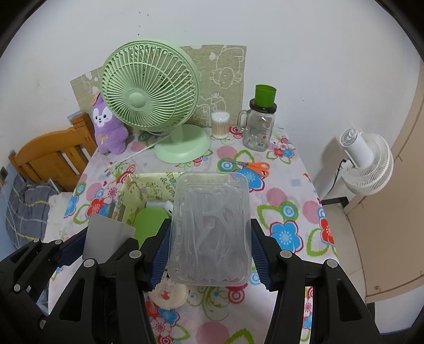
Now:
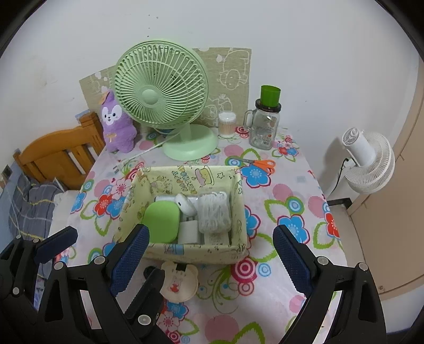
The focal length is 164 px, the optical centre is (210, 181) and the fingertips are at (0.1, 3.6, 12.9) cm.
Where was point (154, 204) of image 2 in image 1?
[144, 210]
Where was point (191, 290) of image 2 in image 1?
[182, 298]
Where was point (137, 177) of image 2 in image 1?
[126, 184]
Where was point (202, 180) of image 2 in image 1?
[192, 186]
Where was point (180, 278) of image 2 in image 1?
[170, 286]
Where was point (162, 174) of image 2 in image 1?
[151, 181]
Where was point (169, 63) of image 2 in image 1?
[155, 65]
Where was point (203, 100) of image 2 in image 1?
[193, 102]
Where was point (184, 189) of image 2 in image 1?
[174, 195]
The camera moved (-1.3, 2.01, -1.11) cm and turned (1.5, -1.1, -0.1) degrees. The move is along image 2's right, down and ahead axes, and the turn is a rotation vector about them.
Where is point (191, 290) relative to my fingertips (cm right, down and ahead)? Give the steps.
Match in image 1: (182, 298)
Lens distortion: too large to triangulate
Depth: about 23.3 cm
Right of the camera: about -3.2 cm
Down from the camera: about 18.9 cm
From the fingertips = (right, down, depth) - fingertips = (-3.2, 18.9, 23.3) - (0.1, 3.6, 12.9) = (-3.3, 15.3, 10.4) cm
Would closing now pinch that exact spot? no
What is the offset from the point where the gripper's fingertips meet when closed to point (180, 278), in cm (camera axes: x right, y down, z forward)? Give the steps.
Match in image 1: (170, 286)
Lens distortion: too large to triangulate
Depth: about 24.9 cm
Right of the camera: about -5.4 cm
Down from the camera: about 17.4 cm
From the fingertips = (right, down, depth) - fingertips = (-5.4, 17.4, 24.9) - (0.1, 3.6, 12.9) = (-5.5, 13.8, 12.0) cm
Would closing now pinch that exact spot? no
